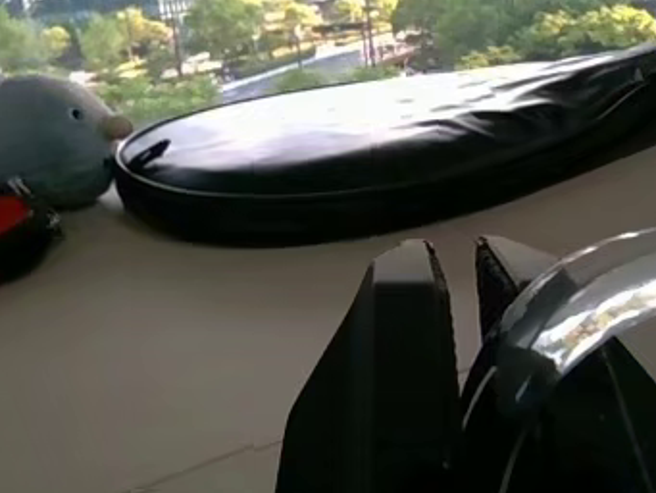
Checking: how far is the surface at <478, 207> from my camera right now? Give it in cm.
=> Approx. 32.0 cm
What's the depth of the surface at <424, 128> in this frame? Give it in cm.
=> Approx. 34.8 cm
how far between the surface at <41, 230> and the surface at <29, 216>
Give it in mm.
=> Approx. 7 mm
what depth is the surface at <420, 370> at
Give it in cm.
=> Approx. 6.8 cm
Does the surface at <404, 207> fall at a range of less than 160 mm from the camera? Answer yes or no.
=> No
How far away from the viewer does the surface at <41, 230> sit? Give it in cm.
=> Approx. 30.3 cm
